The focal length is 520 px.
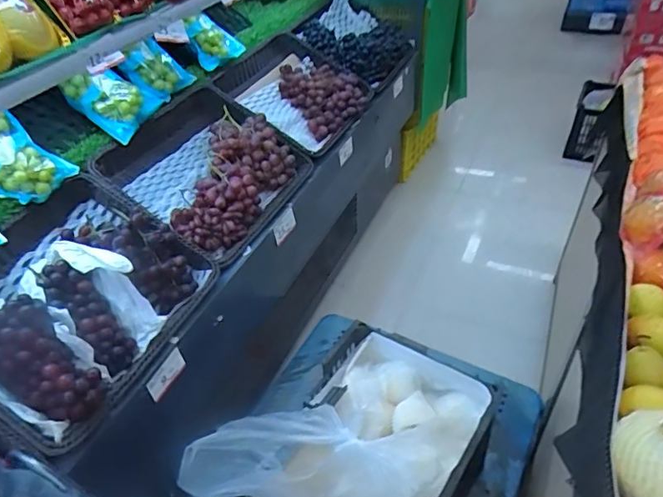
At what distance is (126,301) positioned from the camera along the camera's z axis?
0.963 metres

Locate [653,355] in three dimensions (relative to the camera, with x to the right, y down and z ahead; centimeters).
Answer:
(42.5, 14.3, 73.7)

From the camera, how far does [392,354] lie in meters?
1.217

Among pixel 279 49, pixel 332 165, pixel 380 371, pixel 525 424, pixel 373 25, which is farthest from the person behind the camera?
pixel 373 25

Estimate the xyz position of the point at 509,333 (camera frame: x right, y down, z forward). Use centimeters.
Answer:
(58.5, 28.3, 178.6)

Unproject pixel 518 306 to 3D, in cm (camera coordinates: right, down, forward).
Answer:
(64.9, 20.3, 189.5)

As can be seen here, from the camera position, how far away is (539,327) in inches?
70.27

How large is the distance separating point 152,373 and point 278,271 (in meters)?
0.631

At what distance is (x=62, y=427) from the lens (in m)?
0.811

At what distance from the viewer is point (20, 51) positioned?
3.171 feet

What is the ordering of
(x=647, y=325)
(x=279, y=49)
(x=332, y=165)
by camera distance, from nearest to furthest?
(x=647, y=325) → (x=332, y=165) → (x=279, y=49)

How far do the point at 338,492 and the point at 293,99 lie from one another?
1.295 meters

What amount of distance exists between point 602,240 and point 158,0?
1115 mm

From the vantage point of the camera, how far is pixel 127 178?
48.69 inches

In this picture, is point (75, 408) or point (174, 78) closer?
point (75, 408)

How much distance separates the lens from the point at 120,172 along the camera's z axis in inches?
49.14

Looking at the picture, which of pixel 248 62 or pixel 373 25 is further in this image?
pixel 373 25

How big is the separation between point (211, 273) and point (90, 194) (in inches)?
13.71

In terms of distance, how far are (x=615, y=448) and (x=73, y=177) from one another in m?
1.099

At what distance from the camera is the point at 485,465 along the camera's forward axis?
125.3cm

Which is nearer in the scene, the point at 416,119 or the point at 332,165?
the point at 332,165

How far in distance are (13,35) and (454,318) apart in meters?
1.569

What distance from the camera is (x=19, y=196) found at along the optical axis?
40.19 inches
